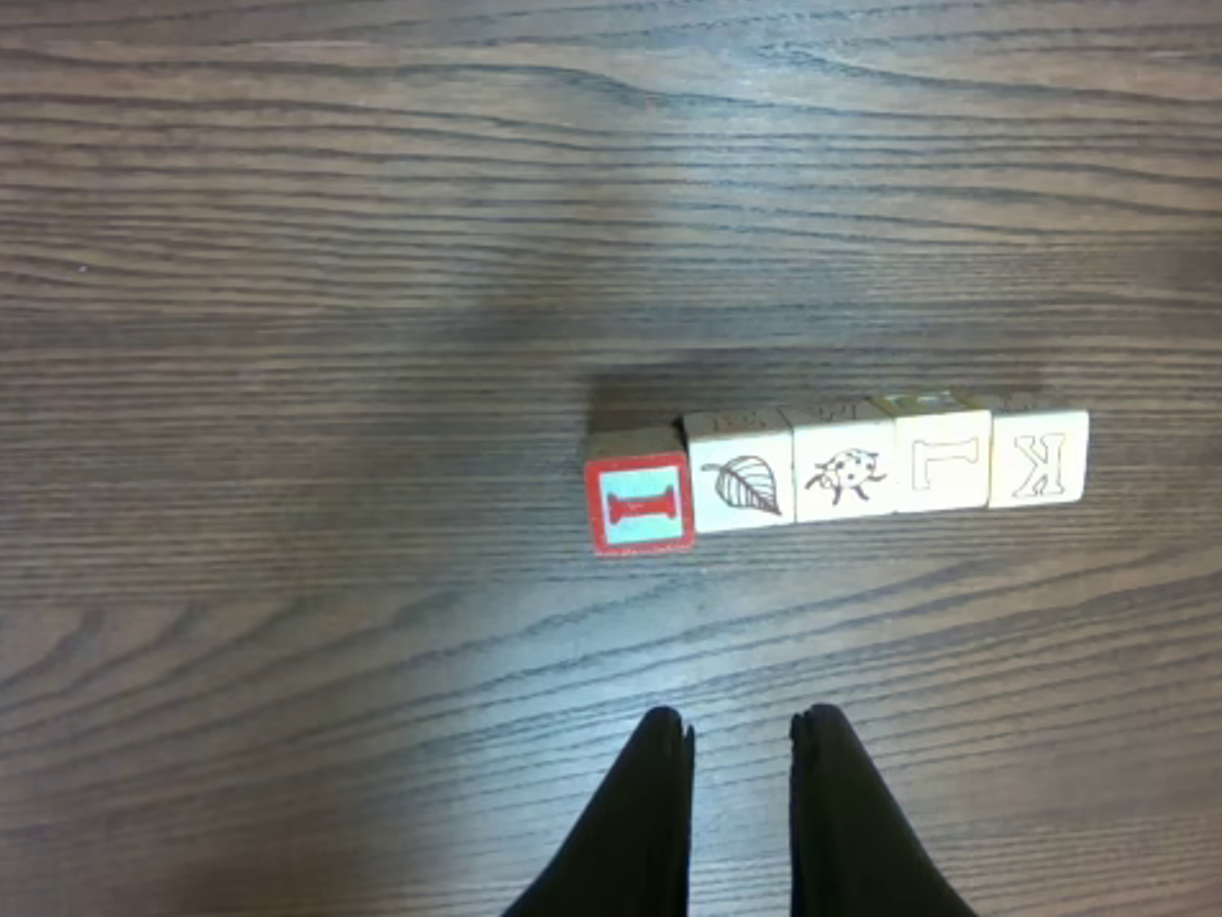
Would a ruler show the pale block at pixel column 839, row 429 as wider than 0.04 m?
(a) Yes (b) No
b
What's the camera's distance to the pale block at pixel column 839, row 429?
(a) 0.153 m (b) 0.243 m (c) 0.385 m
b
